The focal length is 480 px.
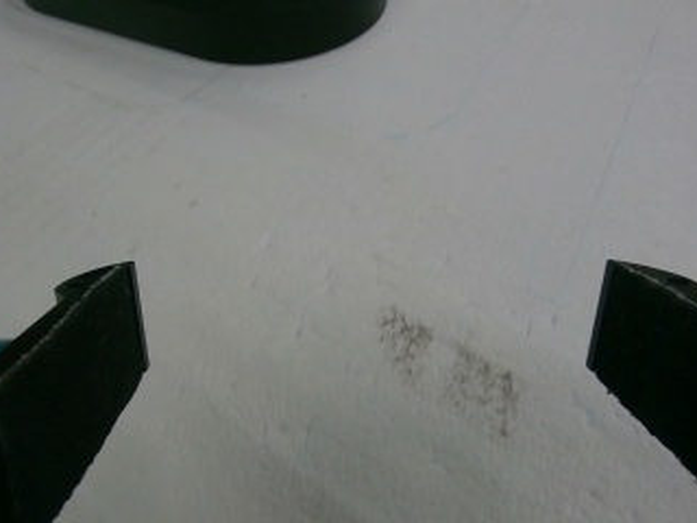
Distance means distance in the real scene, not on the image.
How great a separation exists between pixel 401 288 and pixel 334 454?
0.207ft

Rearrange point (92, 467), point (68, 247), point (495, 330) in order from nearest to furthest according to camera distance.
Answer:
point (92, 467) < point (495, 330) < point (68, 247)

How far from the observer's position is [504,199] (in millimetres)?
200

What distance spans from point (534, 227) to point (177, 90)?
0.646 feet

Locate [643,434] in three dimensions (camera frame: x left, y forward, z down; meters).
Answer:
(-0.086, 0.143, 0.050)

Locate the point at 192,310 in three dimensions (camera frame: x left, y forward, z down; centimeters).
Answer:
(5.7, 17.0, 1.8)

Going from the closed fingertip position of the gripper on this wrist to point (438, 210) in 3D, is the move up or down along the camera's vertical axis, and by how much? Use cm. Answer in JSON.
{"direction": "up", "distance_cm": 2.7}

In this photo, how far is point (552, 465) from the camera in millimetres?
138

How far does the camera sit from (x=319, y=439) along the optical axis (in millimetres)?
143

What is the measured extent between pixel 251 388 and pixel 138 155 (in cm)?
13.7

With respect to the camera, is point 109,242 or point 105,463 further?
point 109,242

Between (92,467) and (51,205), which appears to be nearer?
(92,467)

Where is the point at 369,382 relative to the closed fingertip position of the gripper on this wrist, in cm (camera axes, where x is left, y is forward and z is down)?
(-0.6, 4.1, 3.3)

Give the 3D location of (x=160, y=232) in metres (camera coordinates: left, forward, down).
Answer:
(0.079, 0.194, -0.012)

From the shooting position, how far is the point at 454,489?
13.4cm

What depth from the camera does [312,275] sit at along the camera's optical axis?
7.04 inches

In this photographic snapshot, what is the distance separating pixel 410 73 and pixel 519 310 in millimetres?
151

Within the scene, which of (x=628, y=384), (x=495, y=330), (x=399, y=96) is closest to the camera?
(x=628, y=384)

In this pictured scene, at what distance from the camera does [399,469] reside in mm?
137

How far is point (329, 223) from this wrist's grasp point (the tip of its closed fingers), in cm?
8.5

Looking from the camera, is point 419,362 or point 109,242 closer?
point 419,362

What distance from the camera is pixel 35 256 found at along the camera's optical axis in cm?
18.7

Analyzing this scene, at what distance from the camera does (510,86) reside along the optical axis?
0.25 meters

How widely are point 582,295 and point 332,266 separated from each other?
89 mm

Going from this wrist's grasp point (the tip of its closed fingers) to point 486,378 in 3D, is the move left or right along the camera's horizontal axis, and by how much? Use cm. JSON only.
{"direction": "right", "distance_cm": 4.3}

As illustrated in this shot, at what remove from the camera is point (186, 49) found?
272mm
